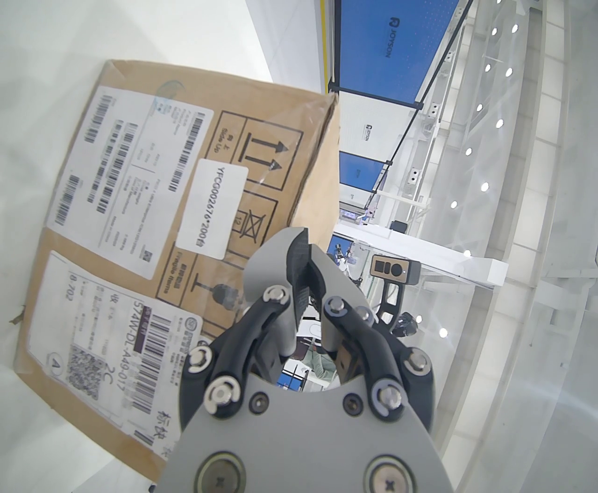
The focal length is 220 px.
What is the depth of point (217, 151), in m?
0.115
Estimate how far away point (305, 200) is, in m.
0.124
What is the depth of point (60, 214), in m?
0.126
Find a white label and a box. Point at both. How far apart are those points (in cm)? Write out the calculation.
White label: at (133, 154), depth ≈ 12.3 cm
Box: at (183, 168), depth ≈ 11.8 cm
Difference in the image plane ≈ 3.4 cm
Depth difference = 12.3 - 11.8 = 0.5 cm
Straight-line distance = √(difference in the image plane² + depth difference²) = √(3.4² + 0.5²) = 3.4 cm
